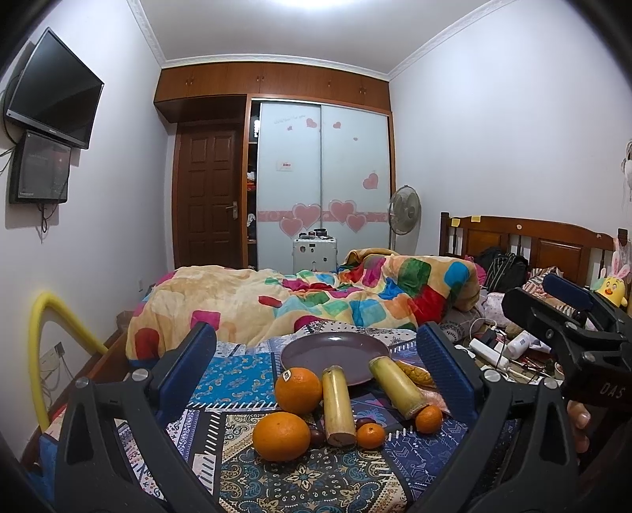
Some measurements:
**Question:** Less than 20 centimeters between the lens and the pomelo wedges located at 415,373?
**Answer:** no

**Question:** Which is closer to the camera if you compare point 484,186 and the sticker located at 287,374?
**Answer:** the sticker located at 287,374

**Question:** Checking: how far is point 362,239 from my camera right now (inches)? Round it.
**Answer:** 95 inches

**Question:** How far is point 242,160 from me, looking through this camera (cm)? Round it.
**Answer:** 203 centimeters

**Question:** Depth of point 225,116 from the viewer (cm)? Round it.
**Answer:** 234 centimeters

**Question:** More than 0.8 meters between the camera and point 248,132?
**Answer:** yes

